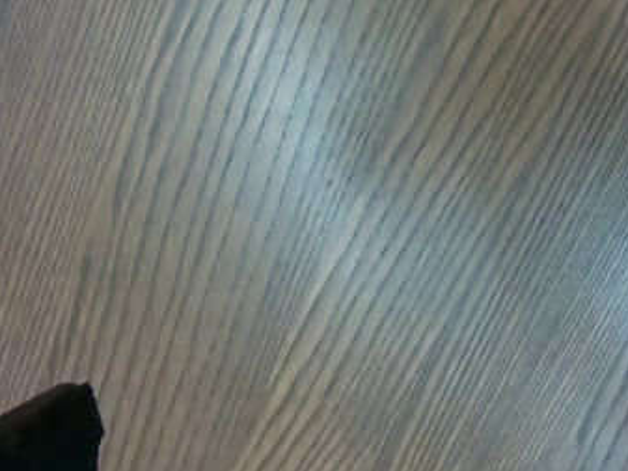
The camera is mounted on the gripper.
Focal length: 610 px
Depth order question: does the spot at (578, 134) come after the spot at (151, 438) going away from the camera? Answer yes or no.
Answer:
No.
What's the depth of the spot at (252, 127) in this frame? Round it.
Answer:
0.31 meters.
Could you work out the distance between the spot at (599, 192) and the spot at (151, 438)? Round it.
Answer:
0.28 meters.
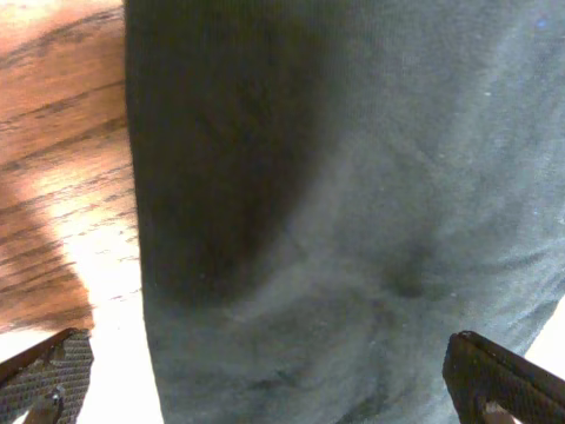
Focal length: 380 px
Depth order question: does the spot at (204, 21) come after the spot at (549, 148) going away from the camera? Answer yes or no.
Answer:
No.
What's the depth of the spot at (260, 389) in this frame? Round it.
Answer:
0.13 meters.
Could you work out the distance between the spot at (316, 172) and the spot at (549, 148)? Round it.
Answer:
0.09 meters.
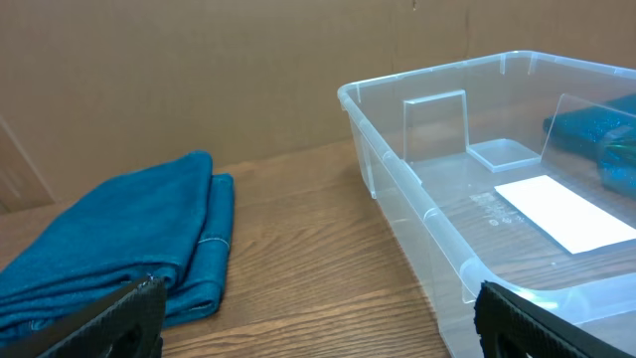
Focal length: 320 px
Depth order question: does the spot at (114, 76) come after the spot at (334, 231) going away from the camera? Answer yes or no.
Answer:
Yes.
What's the depth of the spot at (383, 28) in this frame? Round it.
Answer:
0.56 meters.
Could you work out the distance between the spot at (299, 43) and the spot at (154, 123)? Round it.
Answer:
0.29 meters.
